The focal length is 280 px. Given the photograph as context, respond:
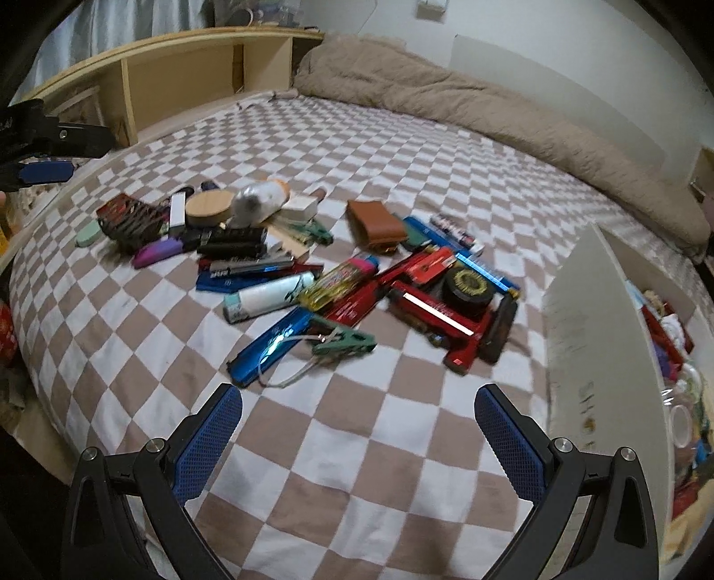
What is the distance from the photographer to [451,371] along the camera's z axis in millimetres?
204

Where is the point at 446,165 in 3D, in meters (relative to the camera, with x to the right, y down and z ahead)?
(0.176, -0.289, 0.490)

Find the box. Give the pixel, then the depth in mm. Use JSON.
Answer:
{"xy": [594, 321], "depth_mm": 157}

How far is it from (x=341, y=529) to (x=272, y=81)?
128.9 cm

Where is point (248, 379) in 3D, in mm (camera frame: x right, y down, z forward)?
(-76, 49, 174)

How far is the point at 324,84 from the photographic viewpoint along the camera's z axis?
763 millimetres

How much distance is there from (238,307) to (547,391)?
0.27 metres

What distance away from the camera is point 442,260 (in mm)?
265

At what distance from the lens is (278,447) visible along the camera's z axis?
0.15 m

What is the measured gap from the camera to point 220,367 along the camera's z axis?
180 millimetres

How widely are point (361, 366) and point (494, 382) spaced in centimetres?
10.9

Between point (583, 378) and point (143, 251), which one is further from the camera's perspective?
point (143, 251)

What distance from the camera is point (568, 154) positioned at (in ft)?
2.03

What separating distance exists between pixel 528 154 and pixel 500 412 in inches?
38.49

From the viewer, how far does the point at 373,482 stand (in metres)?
0.14

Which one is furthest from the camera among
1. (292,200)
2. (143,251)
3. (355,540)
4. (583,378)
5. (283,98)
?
(283,98)

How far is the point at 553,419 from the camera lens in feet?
0.55
